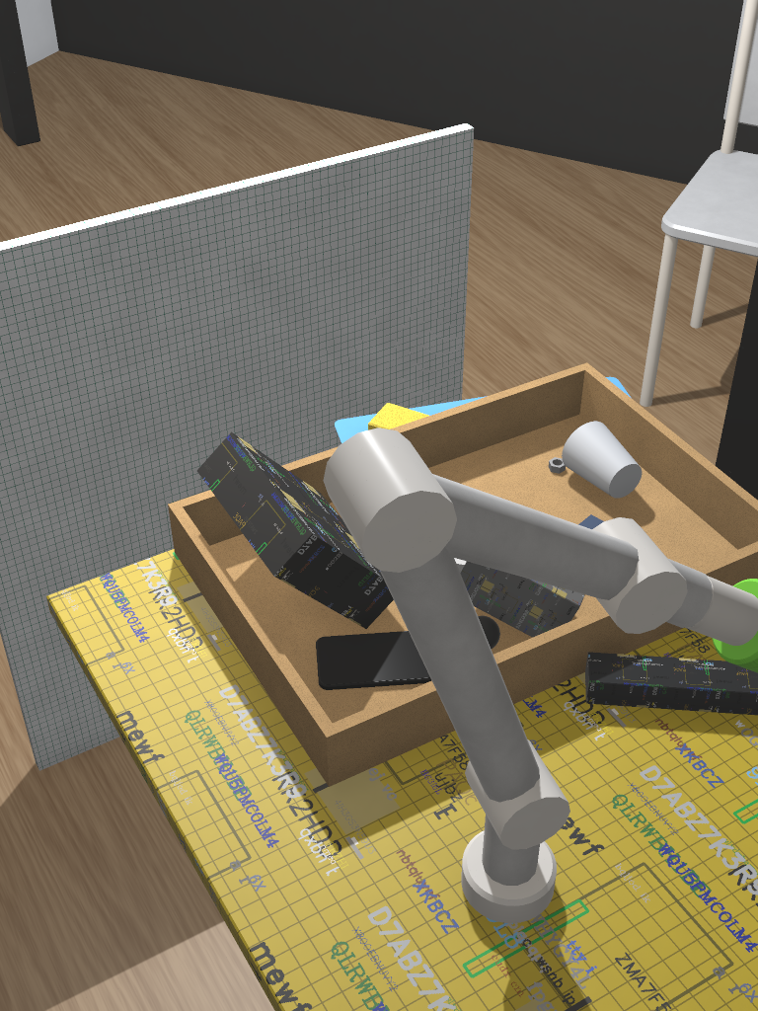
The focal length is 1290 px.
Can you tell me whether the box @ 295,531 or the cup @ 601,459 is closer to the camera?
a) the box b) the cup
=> a
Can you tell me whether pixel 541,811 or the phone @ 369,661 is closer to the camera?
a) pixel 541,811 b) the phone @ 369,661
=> a
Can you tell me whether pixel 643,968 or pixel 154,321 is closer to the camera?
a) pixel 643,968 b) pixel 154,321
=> a
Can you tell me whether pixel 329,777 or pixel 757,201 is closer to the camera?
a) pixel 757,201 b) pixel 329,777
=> b
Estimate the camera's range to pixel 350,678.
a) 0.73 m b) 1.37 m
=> b
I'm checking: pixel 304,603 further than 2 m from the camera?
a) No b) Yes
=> a
